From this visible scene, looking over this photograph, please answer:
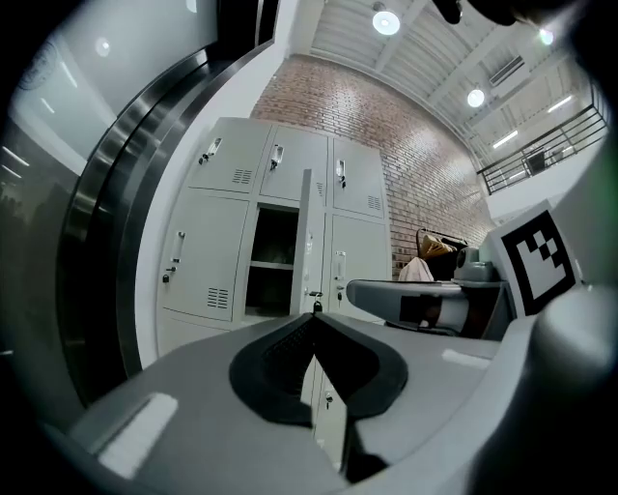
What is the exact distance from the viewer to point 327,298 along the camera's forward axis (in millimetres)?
493

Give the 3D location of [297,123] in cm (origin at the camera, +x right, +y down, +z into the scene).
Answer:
(-11.0, -116.1, 113.6)

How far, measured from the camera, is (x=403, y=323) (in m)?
0.09

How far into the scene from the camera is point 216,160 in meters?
0.49

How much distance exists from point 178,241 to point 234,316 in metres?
0.32

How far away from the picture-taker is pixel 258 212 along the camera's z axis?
50.7 cm

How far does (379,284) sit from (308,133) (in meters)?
0.78

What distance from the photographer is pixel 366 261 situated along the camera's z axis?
0.56m

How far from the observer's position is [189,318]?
36.8 centimetres

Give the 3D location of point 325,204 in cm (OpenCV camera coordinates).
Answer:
(6.5, -16.5, 56.3)

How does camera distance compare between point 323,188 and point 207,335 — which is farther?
point 323,188

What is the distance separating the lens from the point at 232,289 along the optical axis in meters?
0.42

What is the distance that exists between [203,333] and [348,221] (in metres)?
0.66

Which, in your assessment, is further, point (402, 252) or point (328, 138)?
point (402, 252)

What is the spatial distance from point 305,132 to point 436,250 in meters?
1.14

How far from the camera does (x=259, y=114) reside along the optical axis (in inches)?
41.67

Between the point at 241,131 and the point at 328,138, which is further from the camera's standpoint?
the point at 328,138
